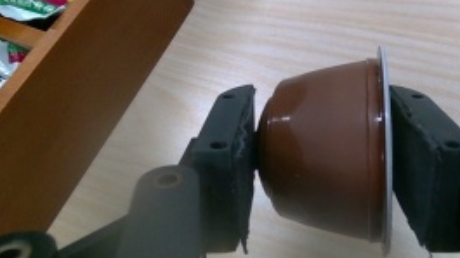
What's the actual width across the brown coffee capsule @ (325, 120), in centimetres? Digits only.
3.1
